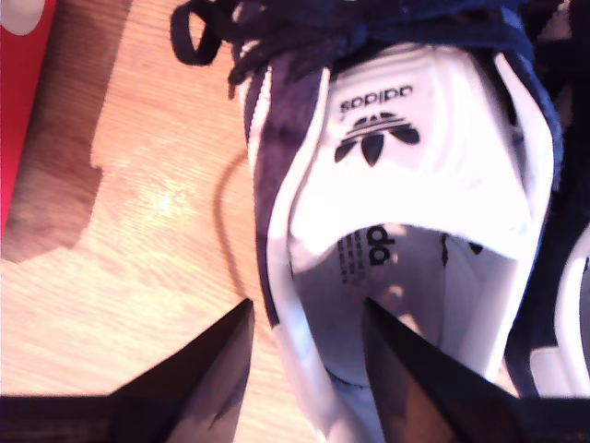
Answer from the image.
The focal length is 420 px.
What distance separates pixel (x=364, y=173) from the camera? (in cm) 9.2 centimeters.
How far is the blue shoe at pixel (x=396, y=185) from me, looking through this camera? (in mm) 90 millimeters.
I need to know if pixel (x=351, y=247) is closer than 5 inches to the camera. Nope.
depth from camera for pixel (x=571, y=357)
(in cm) 13.1 centimeters.
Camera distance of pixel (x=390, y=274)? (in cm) 17.1 centimeters.
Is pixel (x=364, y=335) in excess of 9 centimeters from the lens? Yep.
